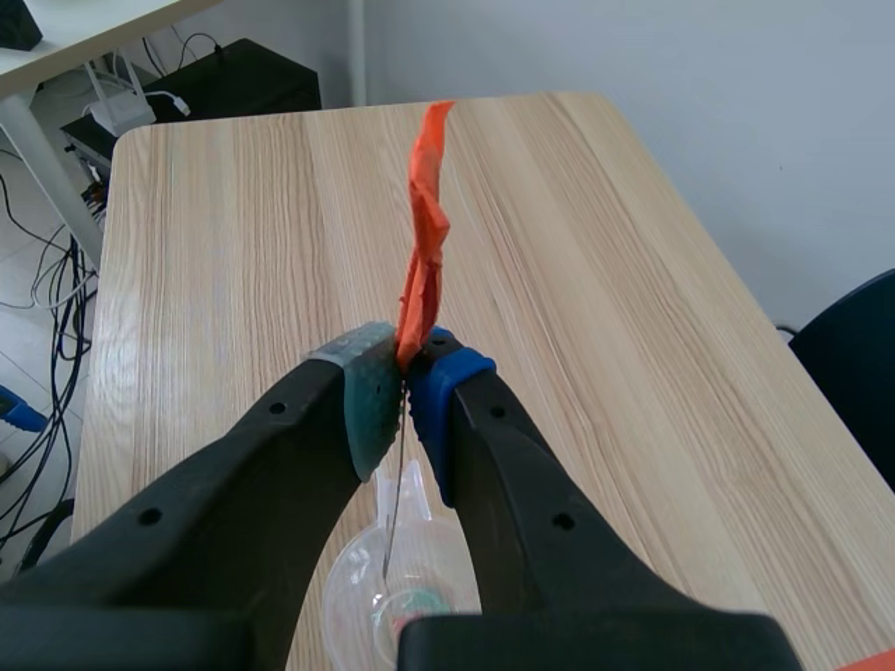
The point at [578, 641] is 13.8 inches above the tabletop.
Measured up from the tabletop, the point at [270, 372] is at 0.0 inches.
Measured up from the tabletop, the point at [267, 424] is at 12.6 inches.
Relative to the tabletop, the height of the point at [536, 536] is 13.1 inches.
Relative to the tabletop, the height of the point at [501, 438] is 12.7 inches.
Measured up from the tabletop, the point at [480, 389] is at 12.3 inches.
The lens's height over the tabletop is 15.7 inches.
